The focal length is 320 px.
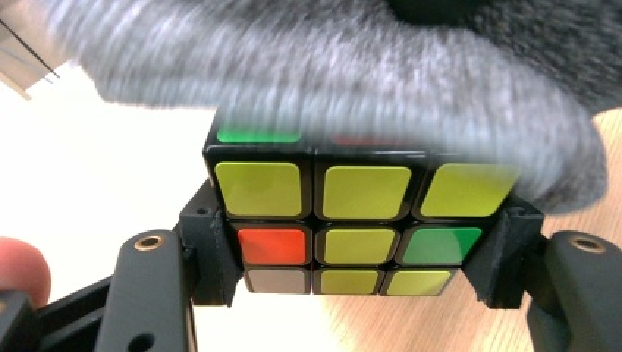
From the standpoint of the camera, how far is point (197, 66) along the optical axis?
0.06m

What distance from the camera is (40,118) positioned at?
1.239 feet

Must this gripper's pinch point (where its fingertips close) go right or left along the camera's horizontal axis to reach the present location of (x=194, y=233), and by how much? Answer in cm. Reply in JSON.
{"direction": "left", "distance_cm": 3.8}

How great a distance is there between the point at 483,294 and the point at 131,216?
244 millimetres

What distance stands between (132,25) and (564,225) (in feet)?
0.66

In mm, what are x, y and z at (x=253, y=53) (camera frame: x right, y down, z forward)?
(-12, -25, 66)

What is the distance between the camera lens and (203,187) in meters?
0.09

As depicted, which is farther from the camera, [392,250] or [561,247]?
[392,250]

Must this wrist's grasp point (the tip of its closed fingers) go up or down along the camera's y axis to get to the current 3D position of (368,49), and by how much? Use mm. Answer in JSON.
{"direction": "up", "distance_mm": 29}

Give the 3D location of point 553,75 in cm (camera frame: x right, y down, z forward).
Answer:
(5.9, -2.4, 7.6)

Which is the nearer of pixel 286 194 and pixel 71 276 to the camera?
pixel 286 194

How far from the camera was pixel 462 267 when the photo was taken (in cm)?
9.5

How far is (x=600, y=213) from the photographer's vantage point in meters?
0.16

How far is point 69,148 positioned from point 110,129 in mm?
46

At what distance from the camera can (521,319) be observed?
14.4 centimetres

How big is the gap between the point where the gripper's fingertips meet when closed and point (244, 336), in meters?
0.11

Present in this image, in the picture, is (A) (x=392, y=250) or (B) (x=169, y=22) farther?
(A) (x=392, y=250)

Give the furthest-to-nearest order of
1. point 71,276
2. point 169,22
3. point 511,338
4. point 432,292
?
point 71,276 → point 511,338 → point 432,292 → point 169,22

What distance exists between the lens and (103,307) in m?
0.07

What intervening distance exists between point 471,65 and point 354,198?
1.64 inches

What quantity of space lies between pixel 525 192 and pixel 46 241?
321 mm

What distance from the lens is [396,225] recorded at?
3.30 inches

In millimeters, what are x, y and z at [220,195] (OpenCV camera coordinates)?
(-22, 5, 77)

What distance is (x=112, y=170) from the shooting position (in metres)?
0.28

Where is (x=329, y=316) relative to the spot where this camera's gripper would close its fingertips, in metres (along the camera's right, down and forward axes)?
(0.000, 0.071, 0.053)

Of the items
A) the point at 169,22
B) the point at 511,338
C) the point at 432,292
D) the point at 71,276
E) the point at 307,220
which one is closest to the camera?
the point at 169,22
